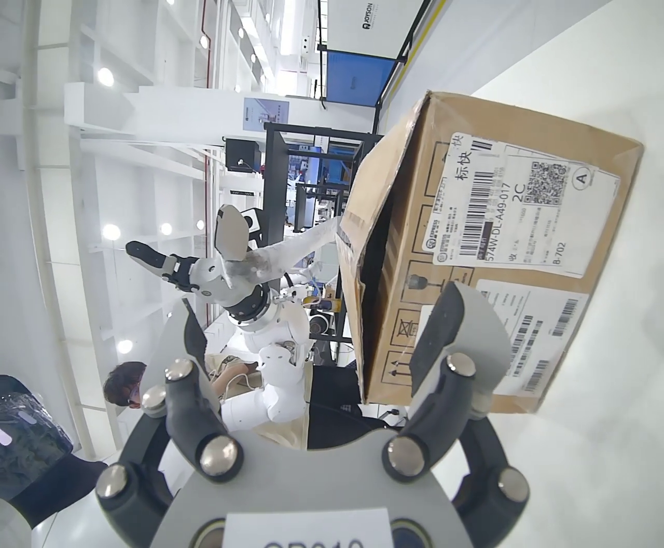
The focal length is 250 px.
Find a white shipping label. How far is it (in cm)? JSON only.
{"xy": [525, 201], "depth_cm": 16.5}
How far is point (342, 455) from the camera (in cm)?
5.9
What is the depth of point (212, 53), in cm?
398.0
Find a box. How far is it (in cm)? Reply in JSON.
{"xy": [404, 228], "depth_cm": 17.4}
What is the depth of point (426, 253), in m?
0.18
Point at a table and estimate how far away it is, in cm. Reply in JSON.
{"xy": [596, 442], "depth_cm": 17.0}
